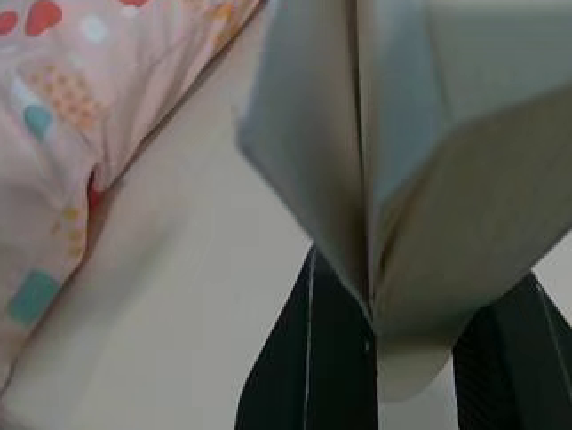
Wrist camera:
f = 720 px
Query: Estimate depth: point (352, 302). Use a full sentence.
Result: By my estimate, point (352, 302) is 7.9 centimetres from the camera.
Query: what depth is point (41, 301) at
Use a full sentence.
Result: Measured from the camera, point (41, 301) is 53.3 centimetres away.
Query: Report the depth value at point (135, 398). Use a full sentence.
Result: Point (135, 398) lies at roughly 46.7 centimetres from the camera.
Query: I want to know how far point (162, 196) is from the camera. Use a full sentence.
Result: Measured from the camera, point (162, 196) is 55.9 centimetres away.
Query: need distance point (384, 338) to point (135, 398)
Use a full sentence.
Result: distance from point (384, 338) to point (135, 398) is roughly 41.0 centimetres
